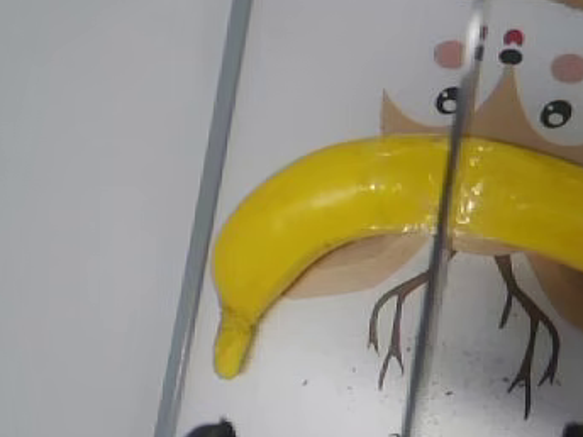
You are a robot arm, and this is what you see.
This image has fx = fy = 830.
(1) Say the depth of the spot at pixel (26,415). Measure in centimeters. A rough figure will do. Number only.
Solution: 34
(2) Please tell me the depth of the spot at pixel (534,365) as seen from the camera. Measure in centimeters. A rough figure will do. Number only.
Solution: 28
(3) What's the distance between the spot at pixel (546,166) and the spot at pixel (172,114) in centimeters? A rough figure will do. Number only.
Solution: 15
